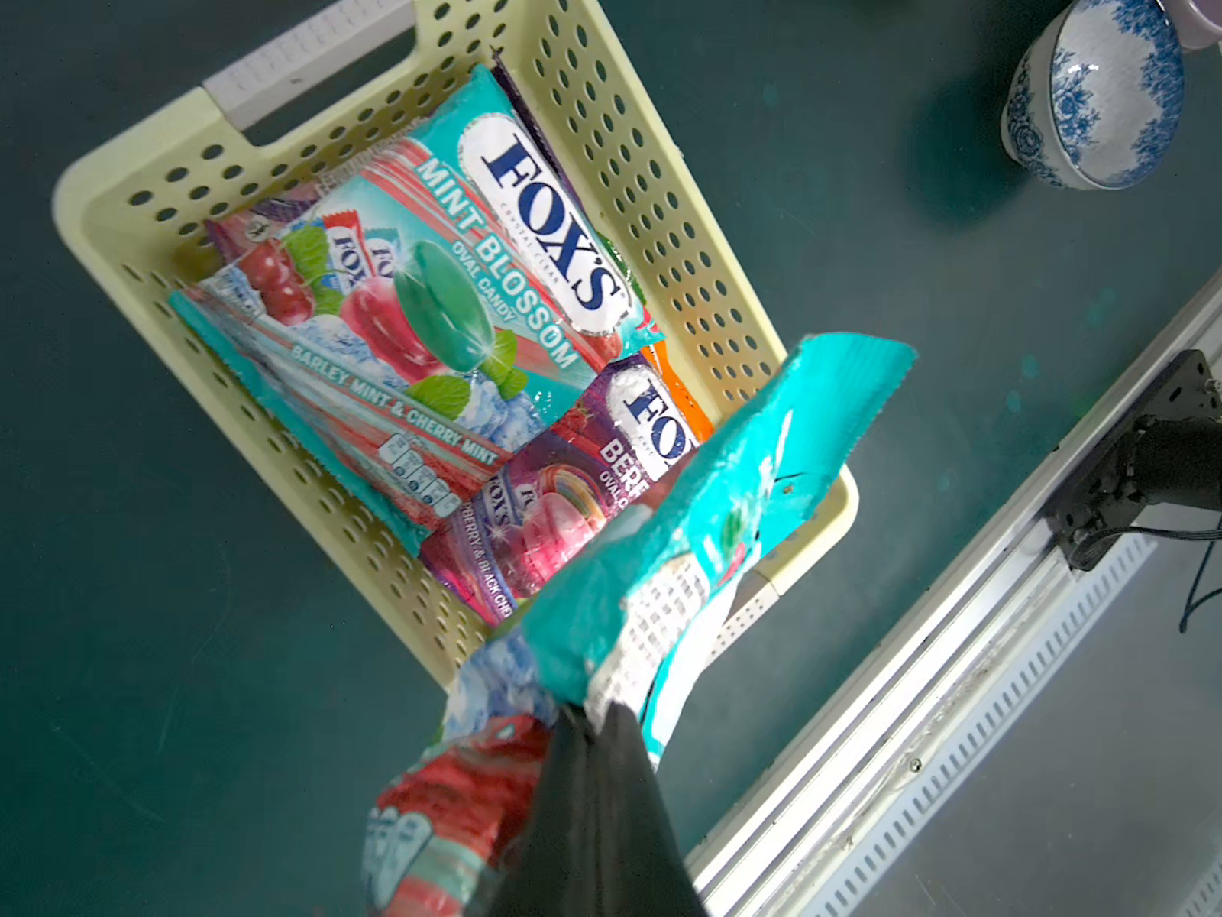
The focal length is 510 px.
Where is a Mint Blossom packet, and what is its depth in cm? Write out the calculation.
Pixel: (476, 301)
Endpoints: (286, 426), (561, 185)
Apparent size = sqrt((561 - 286)^2 + (426 - 185)^2) = 366 px
Physical size ≈ 14.9 cm
Depth = focal length * physical size / apparent size = 510 * 14.9 / 366 = 20.8 cm
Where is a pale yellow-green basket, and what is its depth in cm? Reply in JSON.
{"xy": [135, 182], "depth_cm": 17.7}
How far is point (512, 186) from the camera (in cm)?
21.7
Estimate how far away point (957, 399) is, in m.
0.38
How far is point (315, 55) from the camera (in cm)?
18.4
